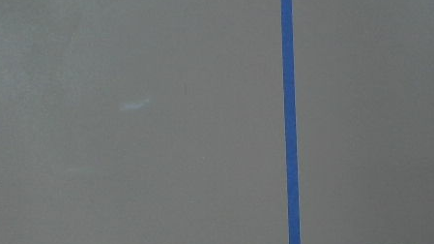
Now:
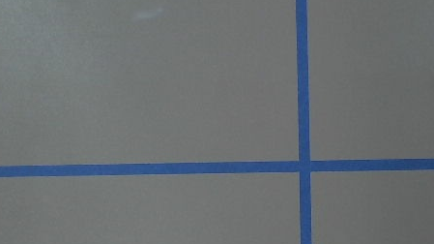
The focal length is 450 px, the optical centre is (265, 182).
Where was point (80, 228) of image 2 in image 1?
out of view
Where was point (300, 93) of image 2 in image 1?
[289, 184]
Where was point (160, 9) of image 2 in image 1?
[148, 100]
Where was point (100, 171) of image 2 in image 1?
out of view
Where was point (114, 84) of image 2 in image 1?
[103, 177]
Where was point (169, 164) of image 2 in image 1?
out of view
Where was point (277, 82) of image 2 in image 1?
[267, 173]
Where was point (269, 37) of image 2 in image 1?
[257, 127]
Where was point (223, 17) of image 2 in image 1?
[211, 108]
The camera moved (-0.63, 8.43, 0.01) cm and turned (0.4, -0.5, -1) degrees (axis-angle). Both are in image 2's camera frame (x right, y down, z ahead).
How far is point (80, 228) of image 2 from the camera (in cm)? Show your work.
In image 1: out of view, so can't triangulate
Depth ≈ 40.4 cm
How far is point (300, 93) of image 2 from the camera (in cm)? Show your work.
In image 1: (289, 184)
Lens distortion: small
Without the rotation = (289, 184) rotated by (-0.4, 0.5, 1) degrees = (293, 188)
Disparity in y = 188 - 93 = 95 px
Pixels from centre = 188 - 182 = 6 px
Depth = (focal length · move down - pixels from centre · move ahead) / disparity = (450 · 8.43 - 6 · 0.01) / 95 = (3793.5 - 0.06) / 95 = 3793.44 / 95 = 39.9 cm
